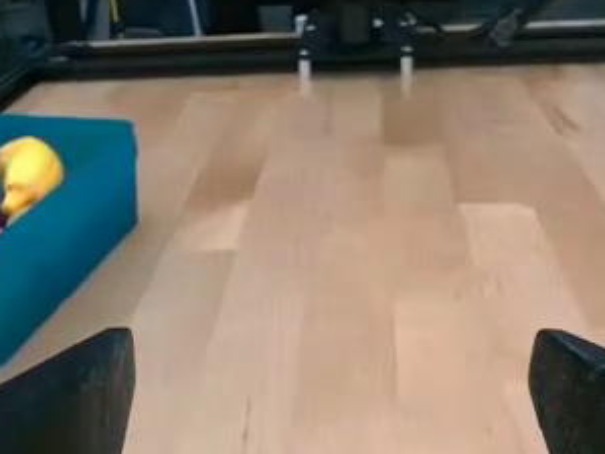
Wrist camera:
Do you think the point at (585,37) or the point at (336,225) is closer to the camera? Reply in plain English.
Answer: Of the point at (585,37) and the point at (336,225), the one in front from the camera's view is the point at (336,225).
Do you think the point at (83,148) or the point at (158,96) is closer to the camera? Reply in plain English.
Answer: Of the point at (83,148) and the point at (158,96), the one in front from the camera's view is the point at (83,148).
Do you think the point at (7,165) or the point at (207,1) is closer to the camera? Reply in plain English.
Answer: Of the point at (7,165) and the point at (207,1), the one in front from the camera's view is the point at (7,165).
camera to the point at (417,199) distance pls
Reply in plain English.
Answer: From the lens, the point at (417,199) is about 17.8 in away.
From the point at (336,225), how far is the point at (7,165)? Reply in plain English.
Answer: The point at (7,165) lies at a distance from the point at (336,225) of about 8.6 in.
